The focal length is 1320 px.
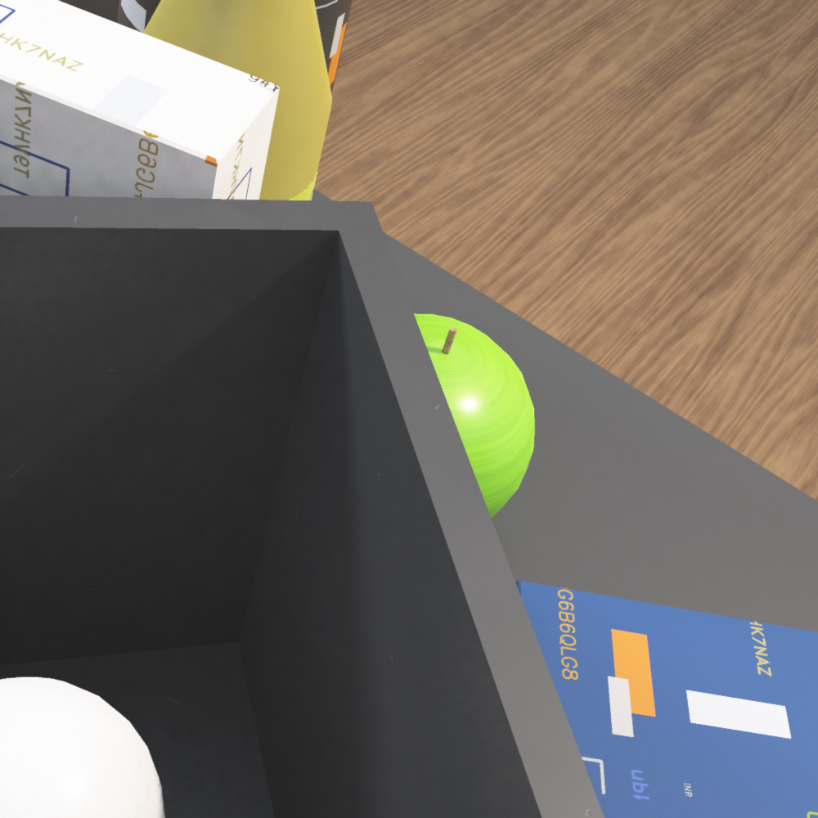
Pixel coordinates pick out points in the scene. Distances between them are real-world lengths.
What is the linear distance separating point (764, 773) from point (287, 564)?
0.139 metres

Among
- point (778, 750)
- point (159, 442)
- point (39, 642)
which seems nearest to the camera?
point (159, 442)

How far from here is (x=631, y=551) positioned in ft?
1.589

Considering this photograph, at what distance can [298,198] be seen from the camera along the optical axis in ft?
1.301

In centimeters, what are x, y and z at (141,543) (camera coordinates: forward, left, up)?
(36.6, 7.4, -3.7)

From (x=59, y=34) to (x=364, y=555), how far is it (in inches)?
5.61

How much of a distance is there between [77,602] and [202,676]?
0.049 meters

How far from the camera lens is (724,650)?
14.93 inches

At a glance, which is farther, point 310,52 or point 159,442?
point 310,52

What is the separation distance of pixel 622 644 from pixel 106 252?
18.2 centimetres

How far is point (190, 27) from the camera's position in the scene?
0.356m

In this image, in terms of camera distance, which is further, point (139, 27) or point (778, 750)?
point (139, 27)

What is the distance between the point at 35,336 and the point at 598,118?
2.329m

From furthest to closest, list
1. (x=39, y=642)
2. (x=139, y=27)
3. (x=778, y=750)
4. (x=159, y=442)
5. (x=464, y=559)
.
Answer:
(x=139, y=27) > (x=39, y=642) > (x=778, y=750) > (x=159, y=442) > (x=464, y=559)

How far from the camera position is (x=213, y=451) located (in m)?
0.344

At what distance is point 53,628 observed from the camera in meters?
0.384

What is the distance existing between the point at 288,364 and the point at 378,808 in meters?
0.108

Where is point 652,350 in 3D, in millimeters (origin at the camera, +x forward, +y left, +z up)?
(2077, -382, 92)

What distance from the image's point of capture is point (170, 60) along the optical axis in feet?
1.035

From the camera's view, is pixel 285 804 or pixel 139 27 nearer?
pixel 285 804

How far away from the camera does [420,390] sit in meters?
0.269

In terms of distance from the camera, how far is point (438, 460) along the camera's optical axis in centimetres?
25.7

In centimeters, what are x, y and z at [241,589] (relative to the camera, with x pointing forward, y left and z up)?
(39.5, 5.0, -5.4)
